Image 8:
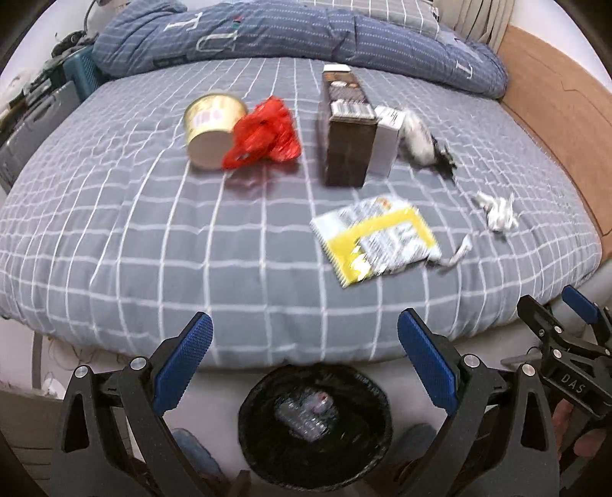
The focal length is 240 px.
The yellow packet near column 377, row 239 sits 19.6 centimetres from the camera.
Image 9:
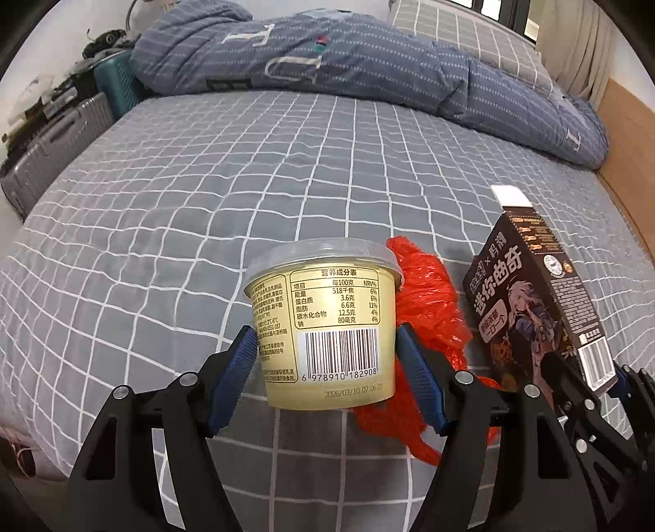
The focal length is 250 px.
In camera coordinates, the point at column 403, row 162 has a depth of 36.6 centimetres.
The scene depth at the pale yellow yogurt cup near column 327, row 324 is 9.5 centimetres.
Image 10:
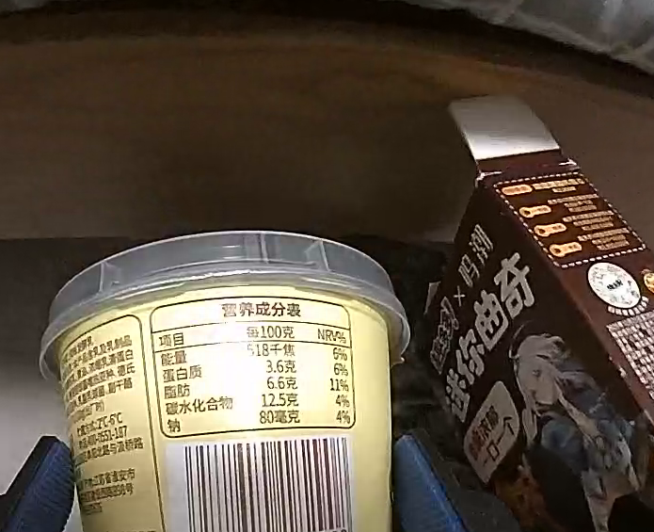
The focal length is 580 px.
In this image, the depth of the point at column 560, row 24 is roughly 14.6 centimetres.
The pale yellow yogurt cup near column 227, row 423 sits 9.4 centimetres from the camera.
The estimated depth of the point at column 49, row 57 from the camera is 16.1 centimetres.
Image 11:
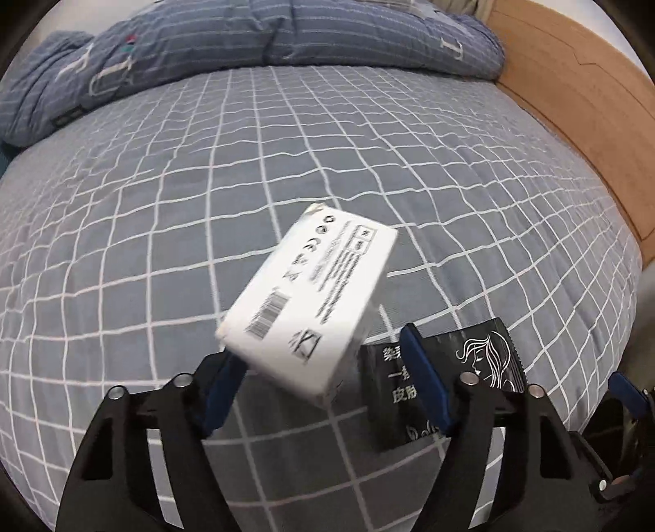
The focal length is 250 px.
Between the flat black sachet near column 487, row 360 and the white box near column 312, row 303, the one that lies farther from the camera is the flat black sachet.
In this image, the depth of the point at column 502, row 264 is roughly 18.7 centimetres.
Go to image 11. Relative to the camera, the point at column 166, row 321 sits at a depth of 13.3 centimetres.
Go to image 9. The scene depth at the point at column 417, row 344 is 9.5 centimetres.
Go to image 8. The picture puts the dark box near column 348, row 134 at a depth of 19.4 centimetres.
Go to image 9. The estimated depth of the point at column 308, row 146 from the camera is 36.8 centimetres.
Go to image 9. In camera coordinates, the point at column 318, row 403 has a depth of 8.9 centimetres.
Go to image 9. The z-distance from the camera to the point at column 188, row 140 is 38.2 centimetres.
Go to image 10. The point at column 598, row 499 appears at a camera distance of 13.6 centimetres.
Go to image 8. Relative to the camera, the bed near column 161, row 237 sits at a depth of 19.1 centimetres.
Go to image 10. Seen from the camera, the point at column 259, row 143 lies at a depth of 23.2 centimetres.
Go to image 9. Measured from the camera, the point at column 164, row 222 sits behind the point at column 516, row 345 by 11.3 centimetres.
